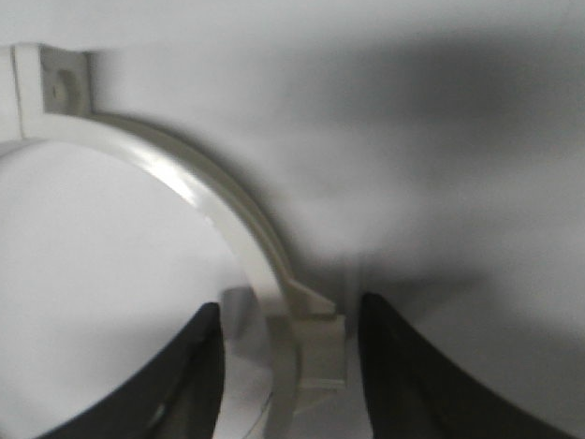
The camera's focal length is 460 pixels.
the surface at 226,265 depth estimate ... 122mm
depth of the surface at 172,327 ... 127mm
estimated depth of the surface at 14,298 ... 130mm
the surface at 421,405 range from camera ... 70mm
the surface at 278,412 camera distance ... 111mm
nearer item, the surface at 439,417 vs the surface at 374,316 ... The surface at 439,417
